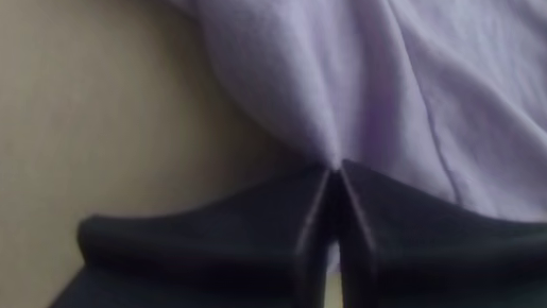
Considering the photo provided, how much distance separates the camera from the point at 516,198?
14.3 centimetres

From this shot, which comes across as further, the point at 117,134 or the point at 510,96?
the point at 510,96

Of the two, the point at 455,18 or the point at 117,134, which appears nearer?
the point at 117,134

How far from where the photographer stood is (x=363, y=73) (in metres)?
0.116

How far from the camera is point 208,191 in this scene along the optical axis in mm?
116

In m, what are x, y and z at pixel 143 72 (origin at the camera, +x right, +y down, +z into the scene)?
(-0.042, -0.024, 0.109)

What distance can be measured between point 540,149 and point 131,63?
0.563 ft

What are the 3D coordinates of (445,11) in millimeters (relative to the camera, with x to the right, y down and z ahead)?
(71, -58, 130)

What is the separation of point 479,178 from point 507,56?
0.203 ft

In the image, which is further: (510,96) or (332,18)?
(510,96)

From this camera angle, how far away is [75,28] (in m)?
0.101

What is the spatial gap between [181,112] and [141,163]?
21 millimetres

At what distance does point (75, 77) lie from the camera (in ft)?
0.336

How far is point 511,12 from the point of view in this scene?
14.3 cm

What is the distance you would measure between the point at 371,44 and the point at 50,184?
117mm

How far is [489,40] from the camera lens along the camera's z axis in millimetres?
138

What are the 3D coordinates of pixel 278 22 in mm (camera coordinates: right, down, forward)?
(1, -36, 97)

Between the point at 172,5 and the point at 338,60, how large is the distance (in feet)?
0.188

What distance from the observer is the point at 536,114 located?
0.146 m

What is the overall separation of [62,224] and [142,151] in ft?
0.126

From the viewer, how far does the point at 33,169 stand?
3.93 inches
